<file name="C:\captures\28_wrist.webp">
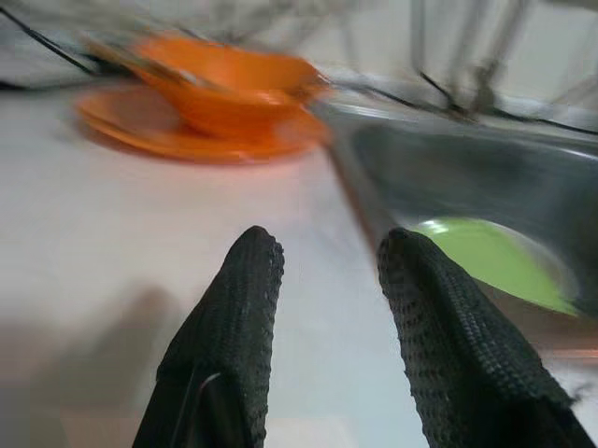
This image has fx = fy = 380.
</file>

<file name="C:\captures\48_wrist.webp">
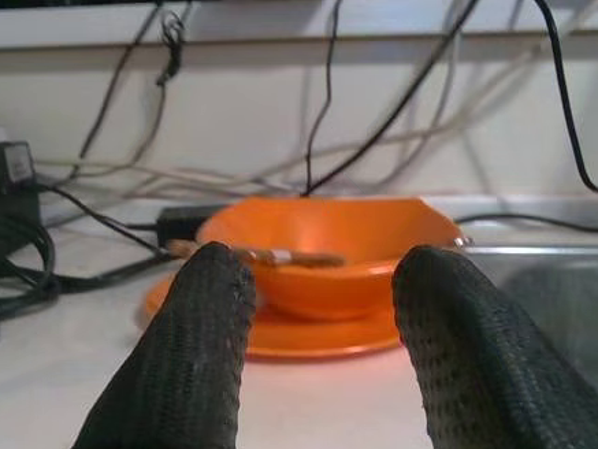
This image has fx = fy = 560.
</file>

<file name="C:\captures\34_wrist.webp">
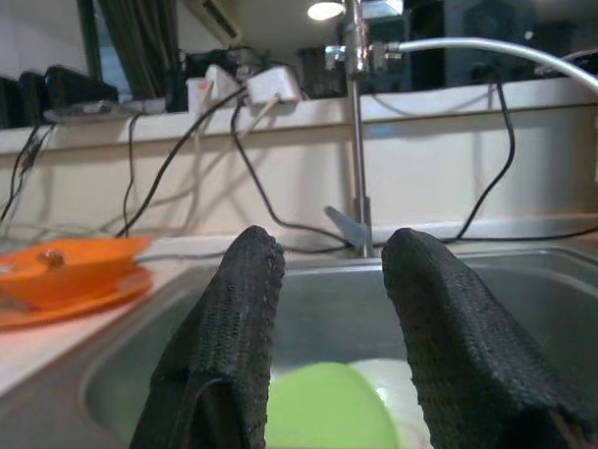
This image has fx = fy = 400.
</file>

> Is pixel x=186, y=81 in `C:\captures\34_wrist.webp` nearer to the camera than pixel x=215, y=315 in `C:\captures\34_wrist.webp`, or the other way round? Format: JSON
{"result": "pixel x=215, y=315 in `C:\\captures\\34_wrist.webp`"}
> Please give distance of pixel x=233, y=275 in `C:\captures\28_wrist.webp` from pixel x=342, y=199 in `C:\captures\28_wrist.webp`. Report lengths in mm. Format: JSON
{"result_mm": 229}
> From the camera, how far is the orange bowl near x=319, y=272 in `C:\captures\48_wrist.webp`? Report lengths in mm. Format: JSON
{"result_mm": 333}
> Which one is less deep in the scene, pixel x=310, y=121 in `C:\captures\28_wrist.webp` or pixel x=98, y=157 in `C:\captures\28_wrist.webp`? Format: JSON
{"result": "pixel x=98, y=157 in `C:\\captures\\28_wrist.webp`"}
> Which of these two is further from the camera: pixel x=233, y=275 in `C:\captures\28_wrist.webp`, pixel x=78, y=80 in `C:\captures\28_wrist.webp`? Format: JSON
{"result": "pixel x=78, y=80 in `C:\\captures\\28_wrist.webp`"}
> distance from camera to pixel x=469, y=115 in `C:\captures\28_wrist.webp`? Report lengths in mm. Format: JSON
{"result_mm": 567}
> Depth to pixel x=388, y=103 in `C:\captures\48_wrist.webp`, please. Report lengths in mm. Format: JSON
{"result_mm": 595}
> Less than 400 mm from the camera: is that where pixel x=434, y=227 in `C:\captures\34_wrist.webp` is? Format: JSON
{"result": false}
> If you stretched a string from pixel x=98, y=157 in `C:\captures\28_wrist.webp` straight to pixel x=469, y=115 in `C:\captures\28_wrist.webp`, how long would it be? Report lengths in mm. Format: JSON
{"result_mm": 509}
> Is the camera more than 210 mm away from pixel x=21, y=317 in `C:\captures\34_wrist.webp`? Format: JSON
{"result": true}
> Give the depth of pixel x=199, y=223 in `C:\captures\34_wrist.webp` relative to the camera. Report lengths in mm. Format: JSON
{"result_mm": 687}
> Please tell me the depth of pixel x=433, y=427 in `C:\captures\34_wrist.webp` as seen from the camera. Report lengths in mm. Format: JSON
{"result_mm": 74}
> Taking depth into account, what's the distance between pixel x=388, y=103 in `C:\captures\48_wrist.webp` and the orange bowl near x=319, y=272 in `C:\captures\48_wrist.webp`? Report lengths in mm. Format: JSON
{"result_mm": 316}
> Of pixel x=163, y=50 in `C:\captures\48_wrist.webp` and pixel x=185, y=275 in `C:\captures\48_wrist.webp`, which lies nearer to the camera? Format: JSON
{"result": "pixel x=185, y=275 in `C:\\captures\\48_wrist.webp`"}
